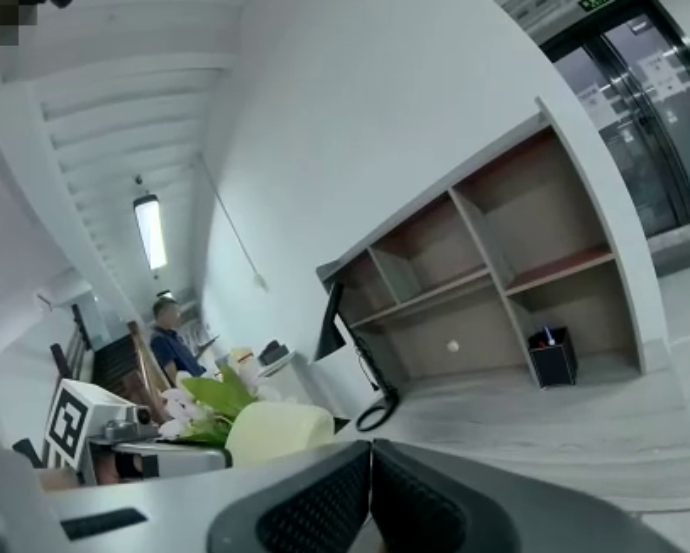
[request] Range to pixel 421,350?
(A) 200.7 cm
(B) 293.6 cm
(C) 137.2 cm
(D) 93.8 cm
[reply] (D)
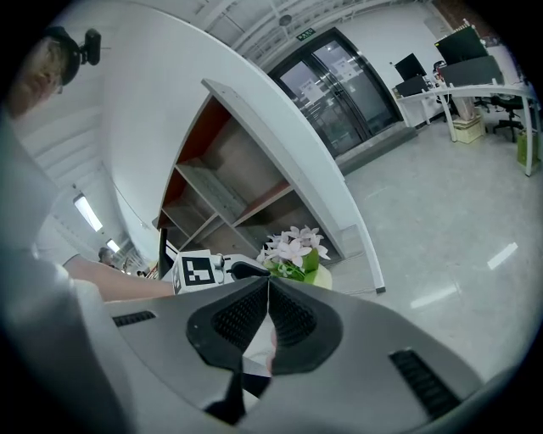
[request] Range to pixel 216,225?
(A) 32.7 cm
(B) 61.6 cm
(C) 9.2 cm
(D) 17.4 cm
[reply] (B)
